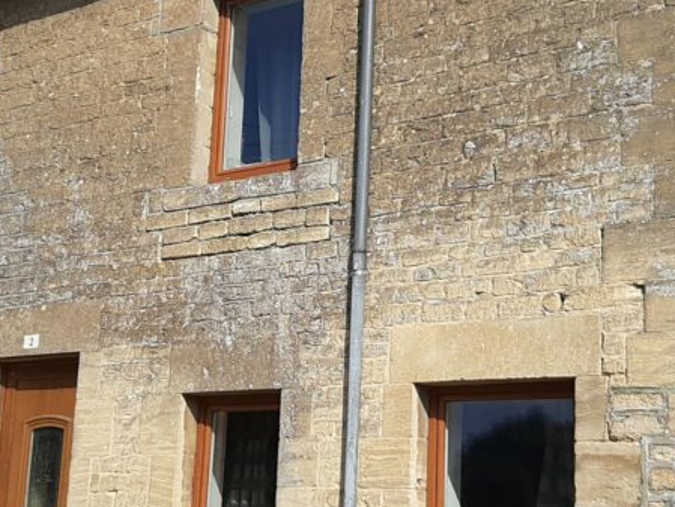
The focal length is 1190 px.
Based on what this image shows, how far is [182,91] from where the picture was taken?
728 cm

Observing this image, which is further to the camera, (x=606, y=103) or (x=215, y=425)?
(x=215, y=425)

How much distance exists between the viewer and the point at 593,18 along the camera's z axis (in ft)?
19.2

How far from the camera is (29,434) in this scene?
300 inches

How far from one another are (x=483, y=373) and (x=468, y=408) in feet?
1.06

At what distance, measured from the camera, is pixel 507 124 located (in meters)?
5.95

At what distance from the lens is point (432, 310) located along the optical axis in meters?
5.93

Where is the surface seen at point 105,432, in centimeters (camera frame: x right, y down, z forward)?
(-137, 106, 700)

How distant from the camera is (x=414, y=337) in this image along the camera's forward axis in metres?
5.94

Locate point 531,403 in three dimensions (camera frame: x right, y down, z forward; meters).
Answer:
(0.95, 0.74, 5.77)

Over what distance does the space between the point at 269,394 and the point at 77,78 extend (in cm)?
265

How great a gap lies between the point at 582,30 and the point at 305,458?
2579 mm

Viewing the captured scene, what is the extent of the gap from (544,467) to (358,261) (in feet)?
4.64

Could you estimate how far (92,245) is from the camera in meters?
7.39

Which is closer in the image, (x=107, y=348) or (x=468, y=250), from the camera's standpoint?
(x=468, y=250)

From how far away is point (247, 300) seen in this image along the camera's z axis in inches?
260

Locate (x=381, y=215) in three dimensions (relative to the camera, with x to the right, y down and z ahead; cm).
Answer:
(23, -19, 624)

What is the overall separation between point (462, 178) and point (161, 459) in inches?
92.7

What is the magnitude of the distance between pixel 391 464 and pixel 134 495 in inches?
68.1

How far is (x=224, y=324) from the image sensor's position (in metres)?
6.66

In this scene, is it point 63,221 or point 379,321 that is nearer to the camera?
point 379,321
